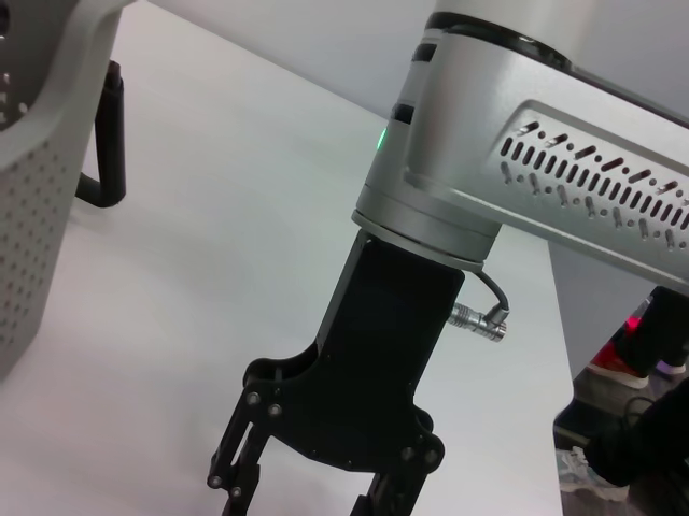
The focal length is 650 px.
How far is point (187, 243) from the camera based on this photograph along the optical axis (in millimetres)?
452

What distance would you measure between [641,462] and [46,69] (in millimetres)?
1373

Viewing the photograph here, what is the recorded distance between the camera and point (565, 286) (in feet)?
2.801

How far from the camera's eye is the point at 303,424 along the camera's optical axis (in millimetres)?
245

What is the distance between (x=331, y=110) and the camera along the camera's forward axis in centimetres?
74.7

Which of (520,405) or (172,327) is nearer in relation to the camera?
(172,327)

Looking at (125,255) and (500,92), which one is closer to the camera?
(500,92)

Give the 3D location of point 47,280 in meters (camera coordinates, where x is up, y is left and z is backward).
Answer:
(-0.008, 0.133, -0.304)

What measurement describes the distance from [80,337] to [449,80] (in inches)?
9.77

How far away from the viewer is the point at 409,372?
242 millimetres

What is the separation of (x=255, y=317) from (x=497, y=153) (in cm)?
25.4

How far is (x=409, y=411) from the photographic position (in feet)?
0.811

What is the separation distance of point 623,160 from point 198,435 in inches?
9.36

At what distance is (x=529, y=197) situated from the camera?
201 mm

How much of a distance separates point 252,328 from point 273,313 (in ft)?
0.079

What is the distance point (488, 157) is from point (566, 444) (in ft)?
4.795

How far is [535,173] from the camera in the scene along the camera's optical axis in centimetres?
19.9

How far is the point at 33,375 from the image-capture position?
0.323m

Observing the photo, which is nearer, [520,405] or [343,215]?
[520,405]

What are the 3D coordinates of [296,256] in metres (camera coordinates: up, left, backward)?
(0.004, 0.030, -0.492)

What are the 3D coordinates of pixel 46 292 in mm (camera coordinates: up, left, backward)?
(-14, 136, -311)

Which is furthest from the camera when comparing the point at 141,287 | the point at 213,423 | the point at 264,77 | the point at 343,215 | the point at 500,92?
the point at 264,77

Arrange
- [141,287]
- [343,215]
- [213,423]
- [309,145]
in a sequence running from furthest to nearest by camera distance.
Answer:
[309,145] → [343,215] → [141,287] → [213,423]
